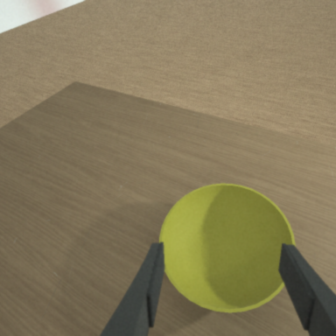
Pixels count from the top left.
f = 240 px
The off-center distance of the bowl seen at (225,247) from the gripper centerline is 24 mm right.
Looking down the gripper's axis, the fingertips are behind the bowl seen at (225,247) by 179 mm.
